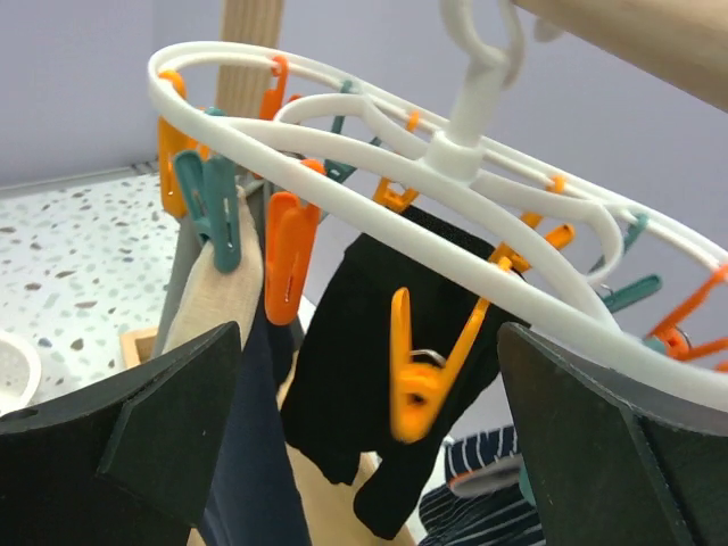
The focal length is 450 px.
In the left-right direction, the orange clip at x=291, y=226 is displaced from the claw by 3 centimetres to the left.
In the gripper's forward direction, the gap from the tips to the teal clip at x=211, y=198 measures 5 centimetres.
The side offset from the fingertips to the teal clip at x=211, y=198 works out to 6 centimetres to the left.
